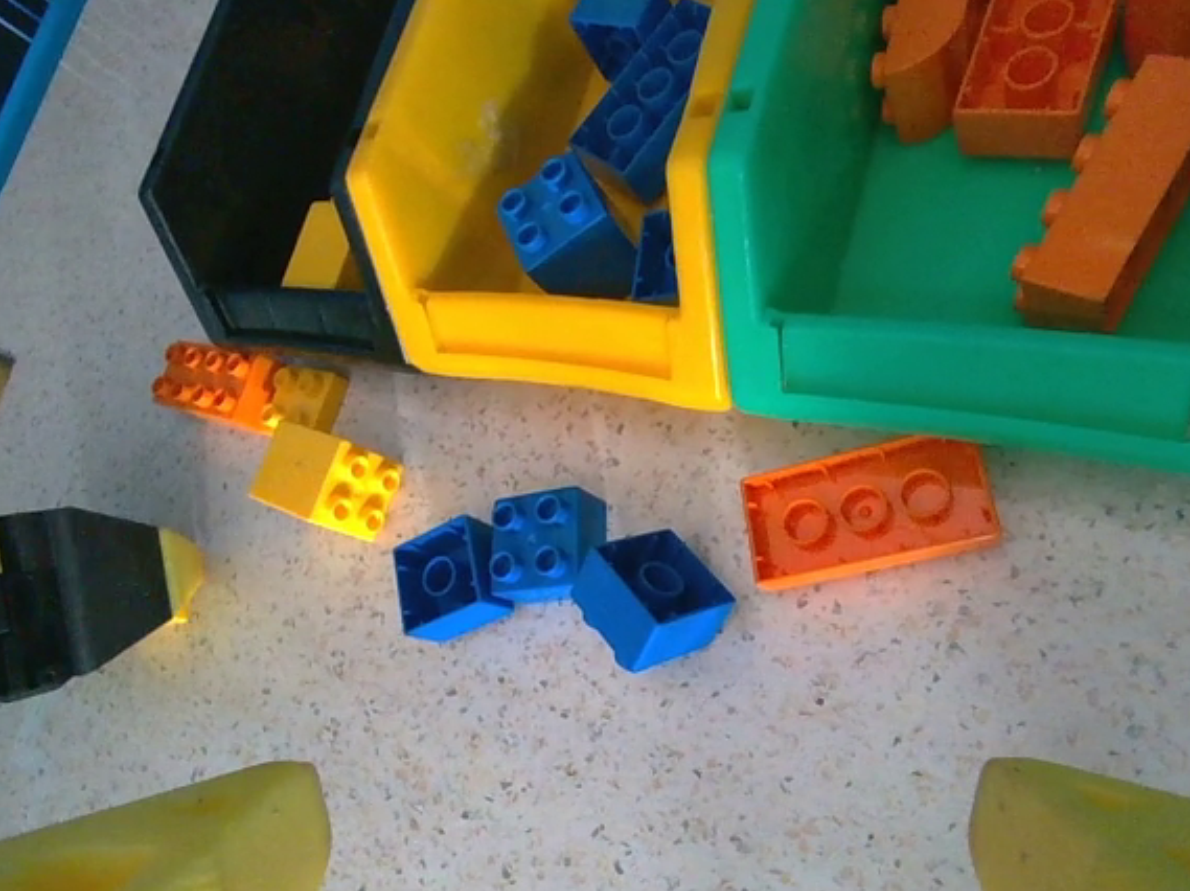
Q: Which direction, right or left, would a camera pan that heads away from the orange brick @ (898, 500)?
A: Left.
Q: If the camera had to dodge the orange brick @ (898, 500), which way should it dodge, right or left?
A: Left.
